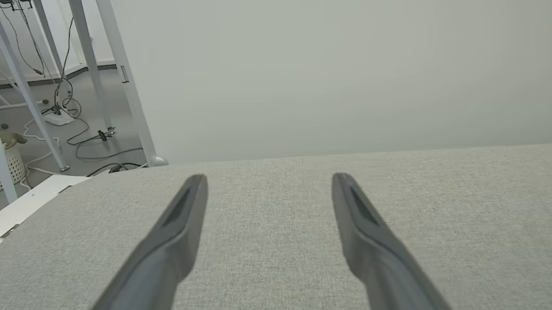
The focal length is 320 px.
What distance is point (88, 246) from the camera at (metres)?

Point (88, 246) sits about 0.305 m away.

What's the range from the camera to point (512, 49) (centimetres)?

Roughly 55.6 cm.

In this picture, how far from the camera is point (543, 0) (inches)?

Roughly 20.3 in from the viewpoint.

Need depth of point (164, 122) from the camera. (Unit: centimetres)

Maybe 69.0 cm.

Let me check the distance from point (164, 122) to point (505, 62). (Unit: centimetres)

~66.6 cm

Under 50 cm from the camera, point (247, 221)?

Yes.

